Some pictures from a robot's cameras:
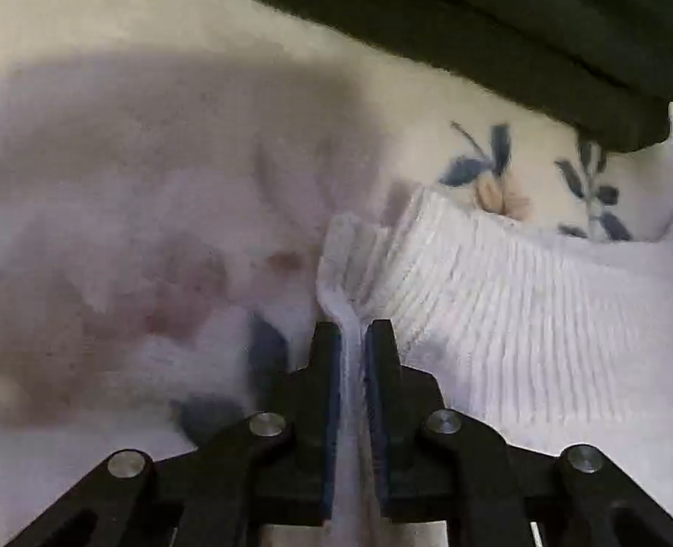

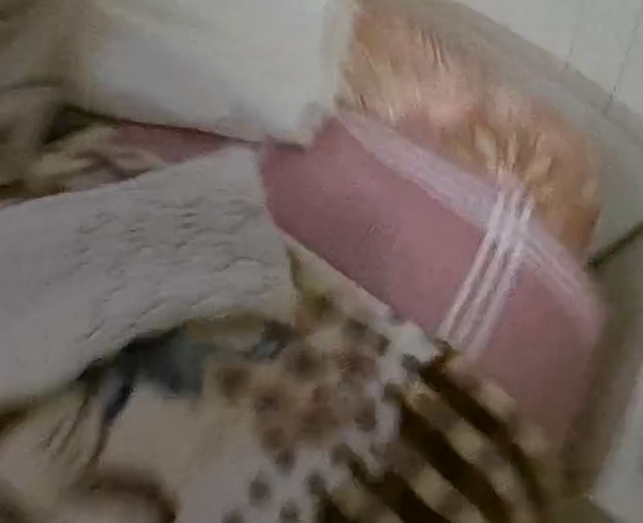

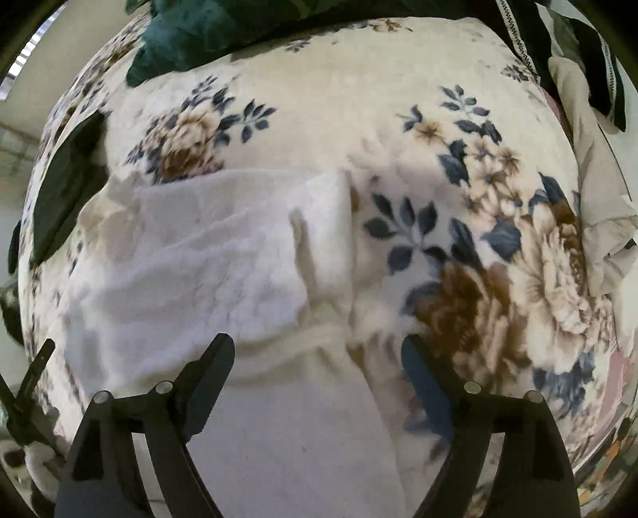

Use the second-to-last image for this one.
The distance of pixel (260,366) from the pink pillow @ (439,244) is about 92 mm.
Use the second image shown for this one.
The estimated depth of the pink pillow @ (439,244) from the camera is 243 mm.
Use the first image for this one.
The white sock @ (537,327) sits 150 mm from the camera.
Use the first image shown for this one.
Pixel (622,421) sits 151 mm from the camera.
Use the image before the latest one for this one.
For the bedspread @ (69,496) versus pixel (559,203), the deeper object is pixel (559,203).
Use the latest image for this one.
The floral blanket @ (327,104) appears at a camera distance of 262 mm.
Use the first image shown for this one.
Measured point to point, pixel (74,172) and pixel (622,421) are 205 mm apart.
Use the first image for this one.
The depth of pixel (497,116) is 162 mm.
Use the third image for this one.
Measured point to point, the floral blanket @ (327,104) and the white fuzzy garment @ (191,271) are 262 mm apart.
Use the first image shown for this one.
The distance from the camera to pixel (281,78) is 122 mm.
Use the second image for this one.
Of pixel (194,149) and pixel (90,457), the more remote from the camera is pixel (194,149).
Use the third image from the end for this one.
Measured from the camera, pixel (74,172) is 94 mm away.
